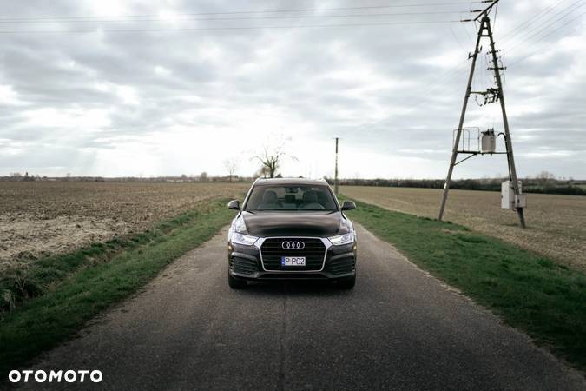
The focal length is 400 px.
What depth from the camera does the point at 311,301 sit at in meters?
5.91

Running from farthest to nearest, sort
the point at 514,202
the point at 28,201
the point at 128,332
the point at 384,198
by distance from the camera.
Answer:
the point at 384,198
the point at 28,201
the point at 514,202
the point at 128,332

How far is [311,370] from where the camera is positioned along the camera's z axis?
3.55m

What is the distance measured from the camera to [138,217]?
64.7ft

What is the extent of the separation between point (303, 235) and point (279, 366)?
2.59m

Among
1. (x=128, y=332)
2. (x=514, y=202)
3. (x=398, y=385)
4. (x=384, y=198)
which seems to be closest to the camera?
(x=398, y=385)

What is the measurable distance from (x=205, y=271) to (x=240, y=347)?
4052 mm

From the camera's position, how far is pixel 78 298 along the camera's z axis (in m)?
5.91

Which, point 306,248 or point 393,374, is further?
point 306,248

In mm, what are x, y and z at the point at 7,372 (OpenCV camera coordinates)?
(-2464, 1524, 3494)

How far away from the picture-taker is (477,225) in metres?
23.0

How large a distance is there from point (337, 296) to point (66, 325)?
11.9ft

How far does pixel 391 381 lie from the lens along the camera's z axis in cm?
334

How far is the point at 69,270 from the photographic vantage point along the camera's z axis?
8.67m

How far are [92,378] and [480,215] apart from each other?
107 feet

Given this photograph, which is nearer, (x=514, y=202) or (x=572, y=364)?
(x=572, y=364)

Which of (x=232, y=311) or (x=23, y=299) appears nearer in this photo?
(x=232, y=311)

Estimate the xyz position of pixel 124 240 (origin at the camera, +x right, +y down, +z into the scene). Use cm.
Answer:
(-515, 137, 1239)

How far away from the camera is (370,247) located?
11.5 m

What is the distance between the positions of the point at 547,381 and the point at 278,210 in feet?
15.7

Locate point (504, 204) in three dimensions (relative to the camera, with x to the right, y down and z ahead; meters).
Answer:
(11.51, 0.50, 22.00)

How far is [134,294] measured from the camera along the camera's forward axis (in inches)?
247

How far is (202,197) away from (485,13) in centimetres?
3173
